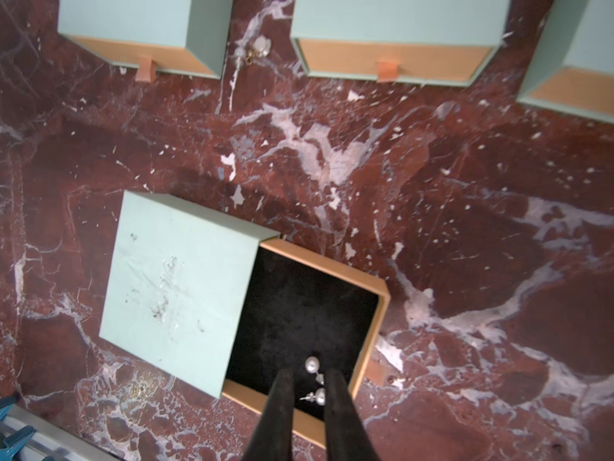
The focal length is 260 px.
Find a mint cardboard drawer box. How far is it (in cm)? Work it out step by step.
Position in the image: (175, 32)
Endpoints: (58, 17), (226, 39)
Size in the image = sqrt((226 - 58)^2 + (39 - 17)^2) = 169 px
Real size: about 10.0 cm
Depth = focal length * real size / size in the image = 260 * 10.0 / 169 = 15.4 cm
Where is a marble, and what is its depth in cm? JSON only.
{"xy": [510, 210], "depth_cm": 14.1}
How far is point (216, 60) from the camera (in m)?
0.165
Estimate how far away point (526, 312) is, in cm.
14.3
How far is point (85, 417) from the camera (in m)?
0.224
